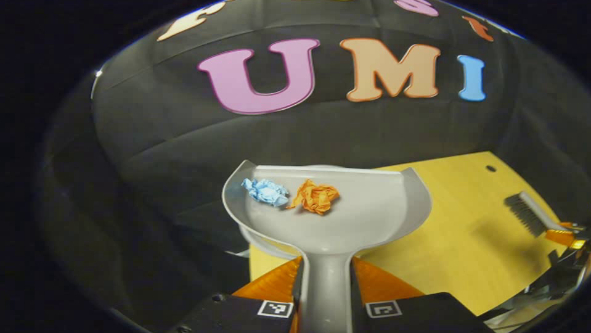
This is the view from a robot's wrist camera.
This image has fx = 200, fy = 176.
Prompt: how much further back is the surface at (288,291) compared to the surface at (369,310)
Response: 1 in

Prompt: What depth would a depth sensor at the camera report for the surface at (349,238)?
Response: 6 in

Prompt: Checking: how far is the surface at (392,279) from my camera right now?
Response: 3 in

